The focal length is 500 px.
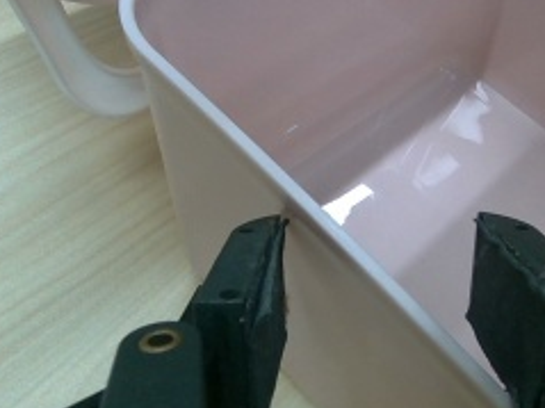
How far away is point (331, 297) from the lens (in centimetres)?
9.8

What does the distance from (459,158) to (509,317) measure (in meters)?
0.20

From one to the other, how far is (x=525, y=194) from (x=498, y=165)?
0.072ft

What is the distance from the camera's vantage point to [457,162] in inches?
10.08

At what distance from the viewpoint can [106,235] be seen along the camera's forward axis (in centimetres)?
22.5

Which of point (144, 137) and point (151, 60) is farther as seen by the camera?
point (144, 137)

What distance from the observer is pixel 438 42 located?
10.41 inches

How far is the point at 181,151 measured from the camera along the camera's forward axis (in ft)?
0.40

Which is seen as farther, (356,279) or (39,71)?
(39,71)

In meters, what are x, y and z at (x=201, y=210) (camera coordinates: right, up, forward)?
(-0.020, -0.002, 0.149)

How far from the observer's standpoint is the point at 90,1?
13.5 centimetres

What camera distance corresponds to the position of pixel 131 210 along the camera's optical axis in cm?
23.2

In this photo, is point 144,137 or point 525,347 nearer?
point 525,347

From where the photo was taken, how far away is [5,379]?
192 mm

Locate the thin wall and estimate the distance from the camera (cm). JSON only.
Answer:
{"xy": [233, 160], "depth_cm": 9.7}

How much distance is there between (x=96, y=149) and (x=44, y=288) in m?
0.07

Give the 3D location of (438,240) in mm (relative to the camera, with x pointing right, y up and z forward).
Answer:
(80, -18, 231)

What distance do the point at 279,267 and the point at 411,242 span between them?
0.15m
